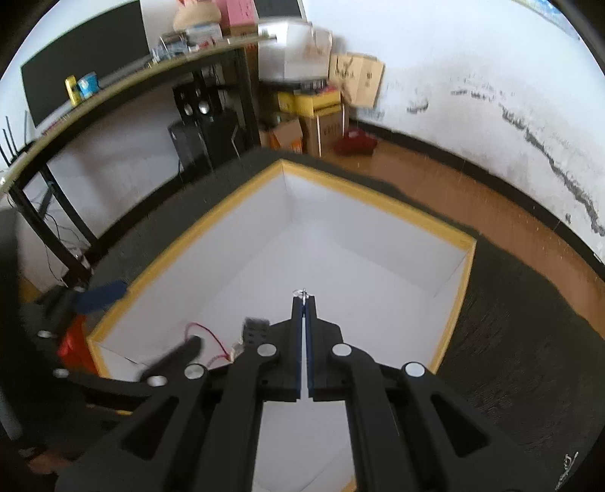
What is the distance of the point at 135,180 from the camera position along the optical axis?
0.977 m

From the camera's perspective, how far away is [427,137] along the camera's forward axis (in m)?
1.187

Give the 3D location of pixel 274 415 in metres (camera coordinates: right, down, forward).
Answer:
(-0.030, 0.169, 0.188)

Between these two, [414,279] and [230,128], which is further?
[230,128]

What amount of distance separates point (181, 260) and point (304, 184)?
166mm

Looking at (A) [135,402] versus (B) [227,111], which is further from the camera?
(B) [227,111]

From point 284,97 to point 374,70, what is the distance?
570 millimetres

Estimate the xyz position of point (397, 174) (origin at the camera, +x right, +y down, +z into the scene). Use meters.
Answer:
(0.521, -0.409, 1.171)

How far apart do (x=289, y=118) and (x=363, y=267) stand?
1.090 meters

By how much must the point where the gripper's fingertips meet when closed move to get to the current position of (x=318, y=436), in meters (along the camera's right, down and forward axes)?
(0.013, 0.148, 0.042)

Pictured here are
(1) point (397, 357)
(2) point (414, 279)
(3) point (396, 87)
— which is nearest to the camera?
(1) point (397, 357)

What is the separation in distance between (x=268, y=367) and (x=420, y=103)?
152.4cm

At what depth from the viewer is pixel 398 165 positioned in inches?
48.06

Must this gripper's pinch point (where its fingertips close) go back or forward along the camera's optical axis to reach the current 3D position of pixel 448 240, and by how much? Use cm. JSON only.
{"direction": "forward", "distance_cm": 6.0}

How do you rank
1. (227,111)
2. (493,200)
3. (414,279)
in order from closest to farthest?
1. (414,279)
2. (227,111)
3. (493,200)

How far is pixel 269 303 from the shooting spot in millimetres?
271

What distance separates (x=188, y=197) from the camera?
1.407 ft

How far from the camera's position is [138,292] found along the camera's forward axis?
7.09 inches

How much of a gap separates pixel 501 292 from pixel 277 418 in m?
0.337

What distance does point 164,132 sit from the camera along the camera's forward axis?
3.129 ft

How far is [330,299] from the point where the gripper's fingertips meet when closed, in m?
0.144

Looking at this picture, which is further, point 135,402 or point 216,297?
point 216,297

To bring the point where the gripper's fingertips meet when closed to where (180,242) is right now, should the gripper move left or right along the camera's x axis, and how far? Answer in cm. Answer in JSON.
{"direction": "left", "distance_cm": 12.2}

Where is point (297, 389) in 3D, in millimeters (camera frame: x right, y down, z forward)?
(-2, 45, 64)

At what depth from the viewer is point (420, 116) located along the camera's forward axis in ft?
3.688

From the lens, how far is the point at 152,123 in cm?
87.2

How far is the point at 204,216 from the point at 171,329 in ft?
0.711
